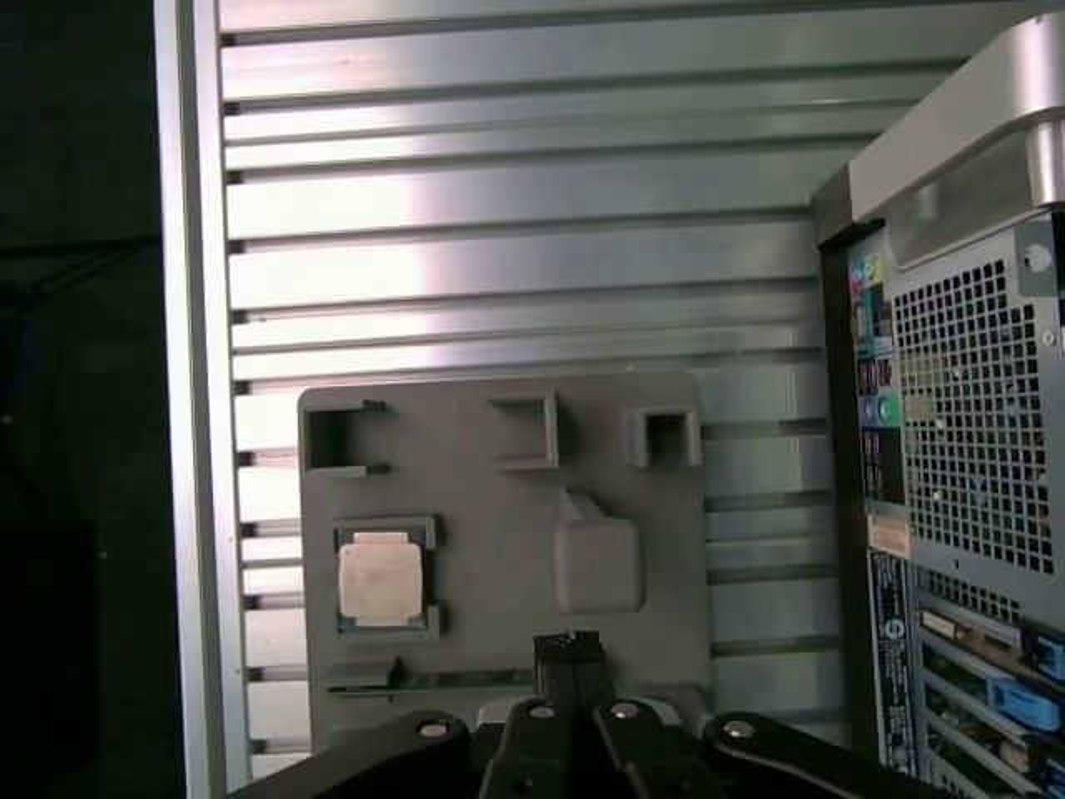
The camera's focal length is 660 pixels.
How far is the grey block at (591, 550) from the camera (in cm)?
21.7
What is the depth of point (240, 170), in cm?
37.4
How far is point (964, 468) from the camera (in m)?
0.266
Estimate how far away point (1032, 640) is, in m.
0.228
